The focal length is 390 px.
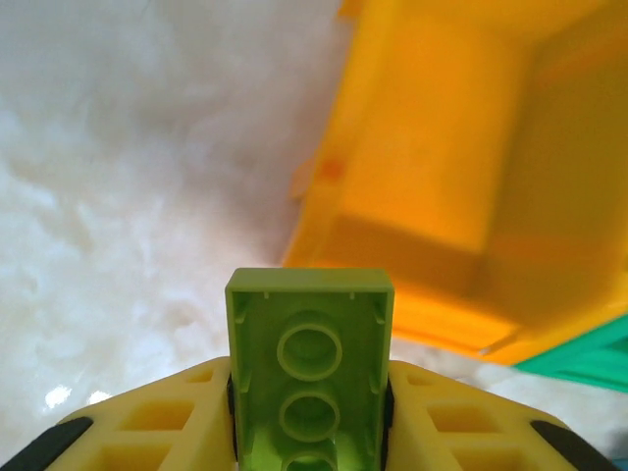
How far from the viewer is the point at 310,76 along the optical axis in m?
0.188

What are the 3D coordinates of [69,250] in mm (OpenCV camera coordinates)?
(-108, 5, 173)

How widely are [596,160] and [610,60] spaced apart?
1.74 inches

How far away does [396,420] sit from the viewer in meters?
0.071

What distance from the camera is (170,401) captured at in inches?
2.78

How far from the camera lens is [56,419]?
17.6 cm

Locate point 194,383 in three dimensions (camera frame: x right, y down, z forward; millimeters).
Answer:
(-22, 29, 77)

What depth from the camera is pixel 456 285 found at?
0.667ft

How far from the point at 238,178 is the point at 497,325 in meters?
0.132

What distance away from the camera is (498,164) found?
0.205 metres

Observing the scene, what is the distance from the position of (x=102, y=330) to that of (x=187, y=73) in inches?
4.94

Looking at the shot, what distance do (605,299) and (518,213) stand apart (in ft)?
0.209

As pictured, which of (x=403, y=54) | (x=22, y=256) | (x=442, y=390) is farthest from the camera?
(x=403, y=54)

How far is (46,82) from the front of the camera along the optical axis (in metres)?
0.168

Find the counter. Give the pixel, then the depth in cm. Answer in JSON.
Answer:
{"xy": [118, 196], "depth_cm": 17.6}

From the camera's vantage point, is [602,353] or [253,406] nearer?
[253,406]

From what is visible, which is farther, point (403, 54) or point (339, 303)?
point (403, 54)

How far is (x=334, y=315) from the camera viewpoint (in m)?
0.080
